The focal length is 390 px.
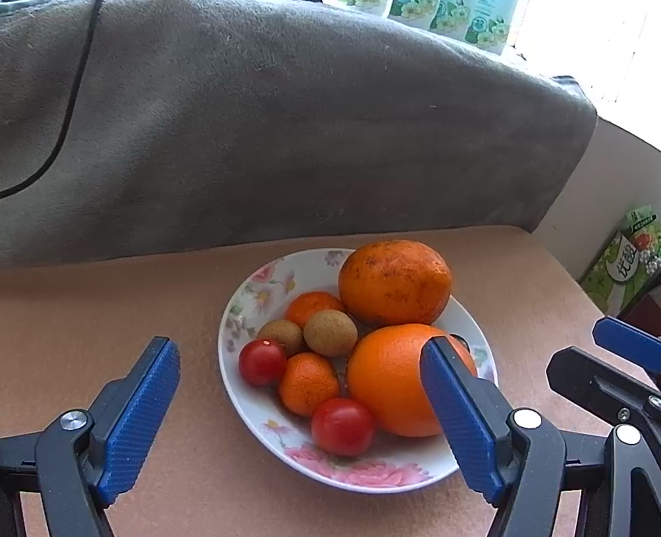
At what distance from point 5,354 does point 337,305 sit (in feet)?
0.724

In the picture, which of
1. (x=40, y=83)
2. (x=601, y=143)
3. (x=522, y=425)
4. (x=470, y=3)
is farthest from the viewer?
(x=601, y=143)

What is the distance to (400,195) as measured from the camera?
1.046 feet

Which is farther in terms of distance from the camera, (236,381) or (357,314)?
(357,314)

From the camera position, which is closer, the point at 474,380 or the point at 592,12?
the point at 474,380

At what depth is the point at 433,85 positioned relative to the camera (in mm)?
248

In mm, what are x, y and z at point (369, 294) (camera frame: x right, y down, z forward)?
(22, 15, 220)

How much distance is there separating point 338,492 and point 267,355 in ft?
0.288

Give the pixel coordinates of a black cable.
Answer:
(60, 138)

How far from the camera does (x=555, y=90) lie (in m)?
0.306

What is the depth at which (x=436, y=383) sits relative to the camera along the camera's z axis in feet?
0.348

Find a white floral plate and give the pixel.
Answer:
(374,471)

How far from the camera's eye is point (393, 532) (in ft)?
0.566

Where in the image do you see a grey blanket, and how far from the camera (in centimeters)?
(183, 125), 18.8 centimeters

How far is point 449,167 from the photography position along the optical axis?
12.43 inches

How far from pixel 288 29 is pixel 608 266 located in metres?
0.765

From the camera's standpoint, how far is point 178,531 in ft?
0.483

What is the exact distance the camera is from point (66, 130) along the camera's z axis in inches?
6.03

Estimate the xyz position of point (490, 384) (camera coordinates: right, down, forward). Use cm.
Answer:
(4.3, 3.1, 9.3)

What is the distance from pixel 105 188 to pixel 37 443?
0.170m
